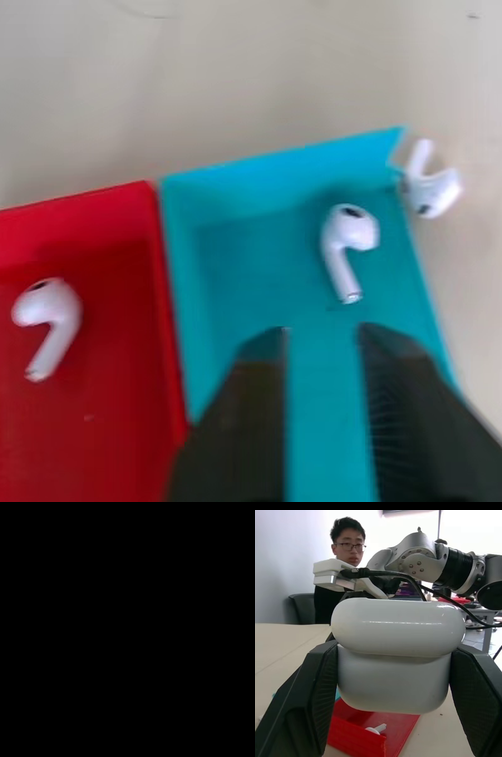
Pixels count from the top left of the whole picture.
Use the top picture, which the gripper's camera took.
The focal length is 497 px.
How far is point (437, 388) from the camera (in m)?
0.072
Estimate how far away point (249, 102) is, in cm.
19.8
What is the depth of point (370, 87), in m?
0.198
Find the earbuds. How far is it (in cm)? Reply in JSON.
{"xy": [44, 319], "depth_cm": 15.8}
